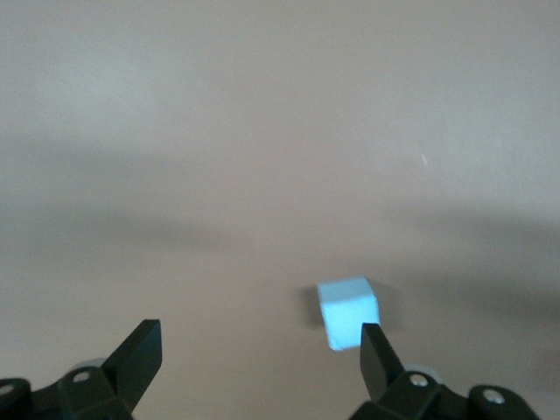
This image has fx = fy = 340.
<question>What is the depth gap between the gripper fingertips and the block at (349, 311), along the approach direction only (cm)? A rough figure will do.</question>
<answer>21 cm.</answer>
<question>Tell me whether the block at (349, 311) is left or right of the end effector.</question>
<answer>Right, as far as I can tell.</answer>
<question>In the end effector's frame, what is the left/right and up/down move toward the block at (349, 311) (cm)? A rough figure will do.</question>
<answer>Move 8 cm right and 7 cm down.</answer>
